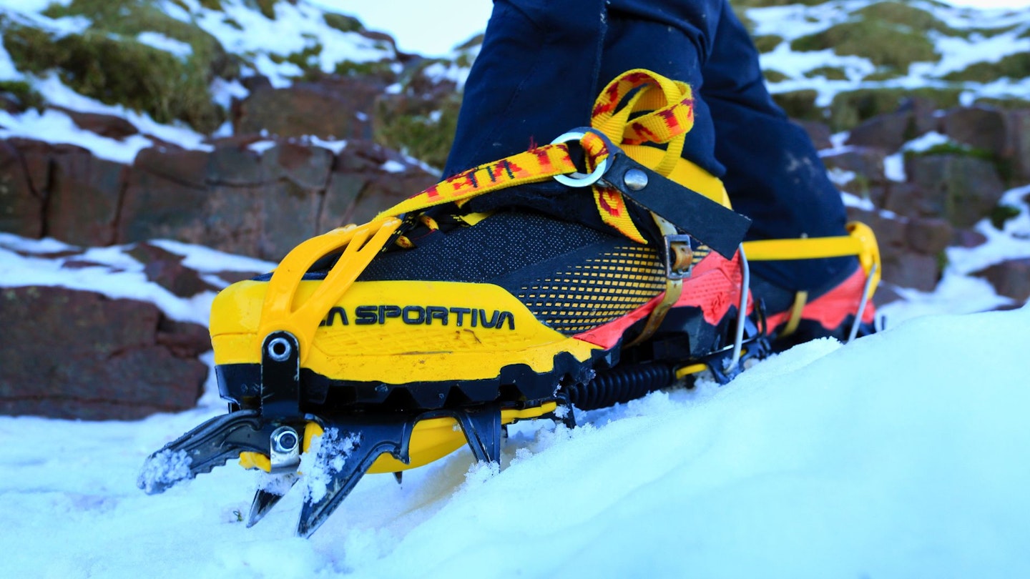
- closer one? the black velcro tab / the yellow plastic toe bail at (x=327, y=289)
- The yellow plastic toe bail
- closer one? the red and yellow webbing strap at (x=555, y=159) / the spot at pixel (x=262, y=300)
- The spot at pixel (x=262, y=300)
- closer one? the spot at pixel (x=517, y=92) / the spot at pixel (x=275, y=412)
- The spot at pixel (x=275, y=412)
- the depth at the spot at pixel (x=772, y=493)?
- 19.8 centimeters
- For the log: distance between the red and yellow webbing strap at (x=555, y=159) and the yellow plastic toe bail at (x=327, y=289)?
- 10.3 centimeters
